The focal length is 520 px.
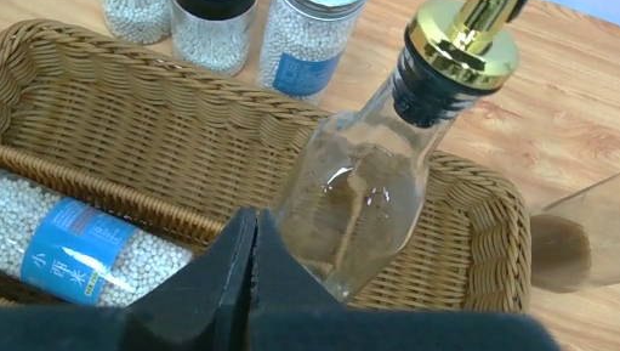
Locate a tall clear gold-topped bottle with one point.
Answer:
[371,170]

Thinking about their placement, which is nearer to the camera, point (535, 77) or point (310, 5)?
point (310, 5)

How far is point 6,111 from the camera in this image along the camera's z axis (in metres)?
0.368

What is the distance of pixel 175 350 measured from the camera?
45 mm

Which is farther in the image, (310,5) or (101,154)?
(101,154)

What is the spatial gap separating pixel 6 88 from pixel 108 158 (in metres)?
0.087

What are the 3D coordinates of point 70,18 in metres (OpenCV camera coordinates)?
(-0.204, -0.133, 0.425)

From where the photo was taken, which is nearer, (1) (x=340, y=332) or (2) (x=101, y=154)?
(1) (x=340, y=332)

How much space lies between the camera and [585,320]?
0.429 m

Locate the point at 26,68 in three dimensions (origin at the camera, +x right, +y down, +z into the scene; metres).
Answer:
(-0.211, -0.079, 0.369)

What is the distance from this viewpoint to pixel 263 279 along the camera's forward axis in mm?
94

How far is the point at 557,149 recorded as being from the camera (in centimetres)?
47.8

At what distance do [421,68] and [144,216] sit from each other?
0.242m

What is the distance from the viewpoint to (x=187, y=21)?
36.1 centimetres

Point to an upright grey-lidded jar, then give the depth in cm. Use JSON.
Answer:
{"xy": [317, 6], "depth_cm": 30.1}

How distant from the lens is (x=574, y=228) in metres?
0.365

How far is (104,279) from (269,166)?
155 mm

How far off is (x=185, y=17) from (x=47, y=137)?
0.457 ft

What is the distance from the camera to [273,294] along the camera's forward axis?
87mm
